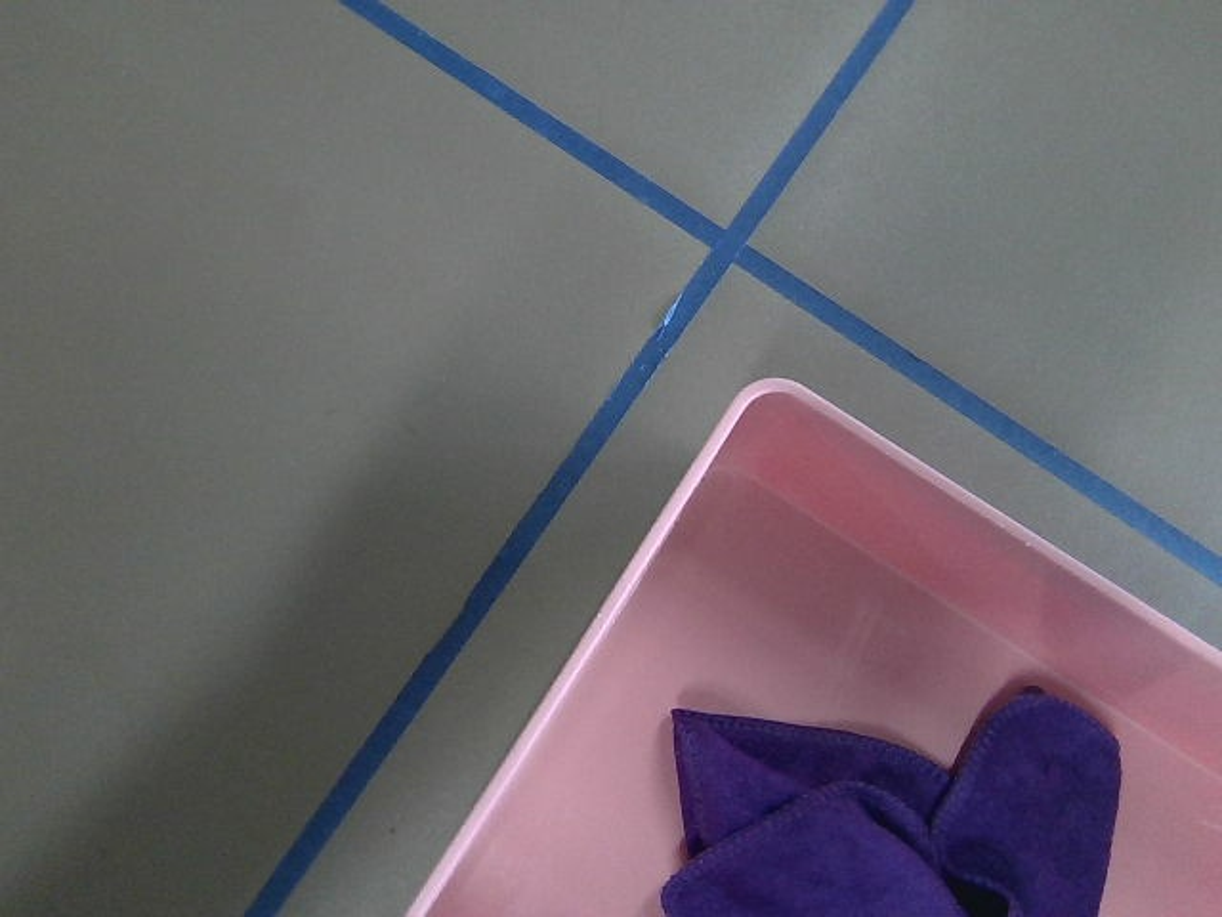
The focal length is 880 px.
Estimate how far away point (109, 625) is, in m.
0.34
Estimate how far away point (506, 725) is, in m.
0.34
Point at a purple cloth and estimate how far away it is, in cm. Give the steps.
Position in the image: (808, 820)
Edge pixels: (682, 803), (1116, 803)
Apparent size = 1116 − 682 = 434 px
Actual size ≈ 16.8 cm
Depth = focal length × actual size ÷ apparent size = 880 × 16.8 ÷ 434 = 34.1 cm
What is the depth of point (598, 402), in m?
0.36
